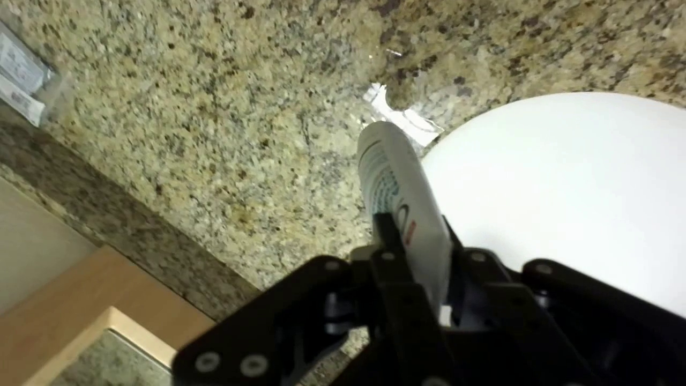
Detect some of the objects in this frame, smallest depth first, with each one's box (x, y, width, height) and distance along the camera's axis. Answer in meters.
clear plastic packet: [357, 121, 95, 195]; 0.165 m
wooden cabinet: [0, 247, 214, 139]; 0.338 m
white round plate: [422, 93, 264, 223]; 0.374 m
clear plastic packet: [0, 22, 72, 105]; 0.451 m

